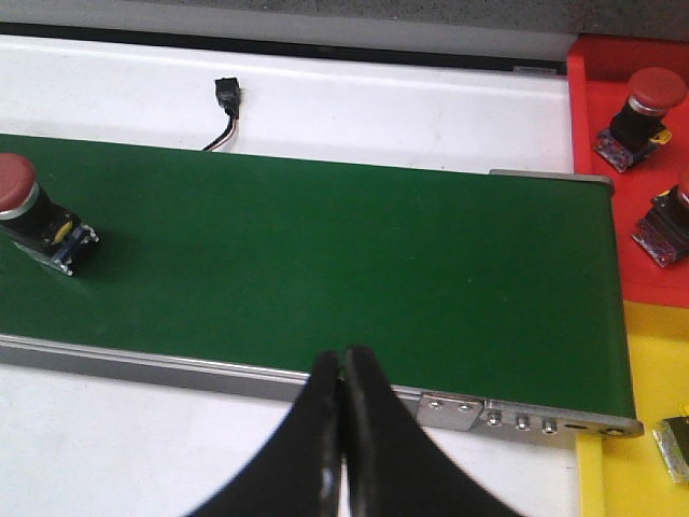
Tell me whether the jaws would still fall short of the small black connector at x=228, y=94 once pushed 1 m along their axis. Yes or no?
no
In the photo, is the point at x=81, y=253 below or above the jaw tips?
The point at x=81, y=253 appears above the jaw tips in the photo.
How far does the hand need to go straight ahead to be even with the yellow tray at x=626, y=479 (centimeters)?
The yellow tray at x=626, y=479 is 15.1 cm ahead.
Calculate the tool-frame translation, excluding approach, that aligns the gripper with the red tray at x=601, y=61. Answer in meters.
To center the red tray at x=601, y=61 on the tool axis, the gripper moves 0.215 m to the right and 0.058 m up.
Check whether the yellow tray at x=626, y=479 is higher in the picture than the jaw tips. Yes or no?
No.
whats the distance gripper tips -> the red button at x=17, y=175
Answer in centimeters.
24.9 cm in a straight line.
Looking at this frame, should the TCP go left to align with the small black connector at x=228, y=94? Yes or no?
yes
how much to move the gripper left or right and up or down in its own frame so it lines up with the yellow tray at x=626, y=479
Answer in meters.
You'd move 0.165 m to the right and 0.170 m down.
